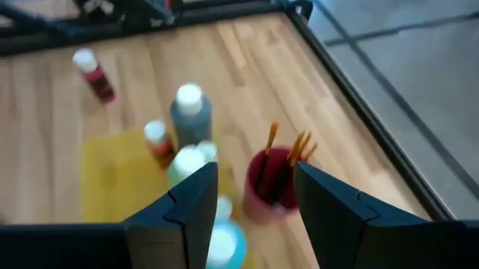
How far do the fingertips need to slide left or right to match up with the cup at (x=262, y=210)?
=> Right 1.6 cm.
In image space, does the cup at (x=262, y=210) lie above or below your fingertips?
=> Below.
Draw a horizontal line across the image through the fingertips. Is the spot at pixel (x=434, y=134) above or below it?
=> Above.
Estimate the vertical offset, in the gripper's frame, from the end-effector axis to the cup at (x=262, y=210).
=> Down 12.4 cm.
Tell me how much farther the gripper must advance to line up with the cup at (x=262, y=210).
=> 13.1 cm.
